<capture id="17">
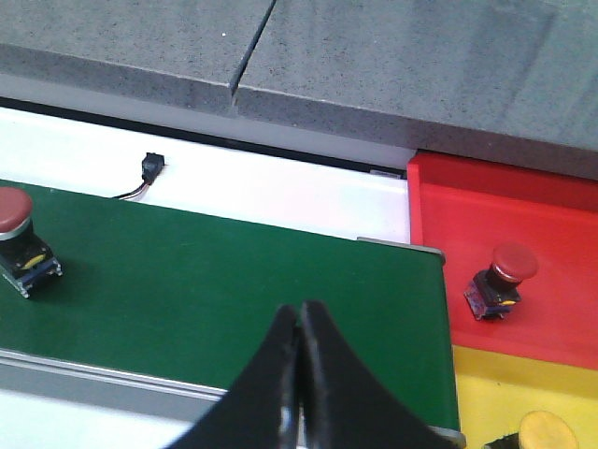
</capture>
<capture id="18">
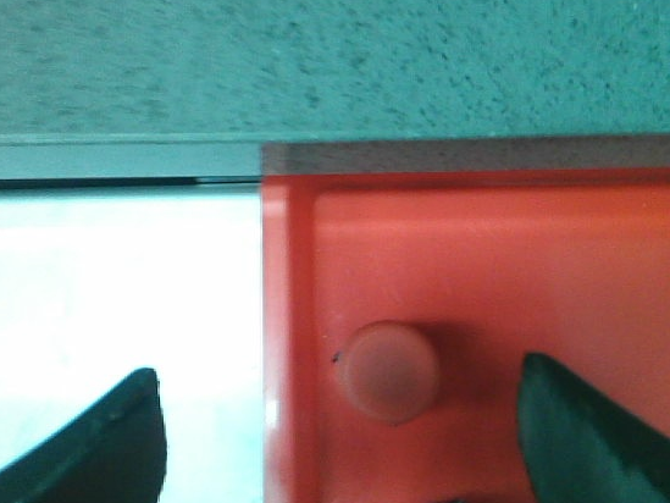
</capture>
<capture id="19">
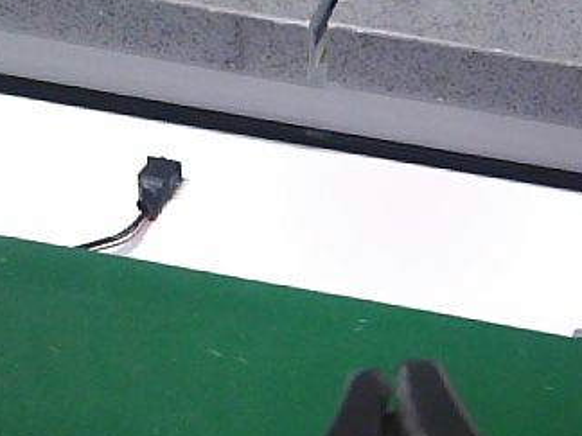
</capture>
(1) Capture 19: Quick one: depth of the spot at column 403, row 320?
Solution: about 36.6 cm
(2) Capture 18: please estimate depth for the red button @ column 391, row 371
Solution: about 21.7 cm
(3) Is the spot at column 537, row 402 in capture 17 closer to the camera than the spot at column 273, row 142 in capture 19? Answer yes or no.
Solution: yes
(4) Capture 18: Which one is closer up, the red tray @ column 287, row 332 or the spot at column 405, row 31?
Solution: the spot at column 405, row 31
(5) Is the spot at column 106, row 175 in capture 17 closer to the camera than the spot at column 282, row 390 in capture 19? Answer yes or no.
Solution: no
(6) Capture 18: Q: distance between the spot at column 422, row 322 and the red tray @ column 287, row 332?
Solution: about 7.1 cm
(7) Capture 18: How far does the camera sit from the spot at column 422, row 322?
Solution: about 29.1 cm
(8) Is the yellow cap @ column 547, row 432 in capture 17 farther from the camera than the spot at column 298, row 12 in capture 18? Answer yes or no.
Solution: yes
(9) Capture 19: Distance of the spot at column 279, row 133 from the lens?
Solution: about 56.4 cm
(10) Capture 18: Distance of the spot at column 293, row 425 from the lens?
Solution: about 25.2 cm
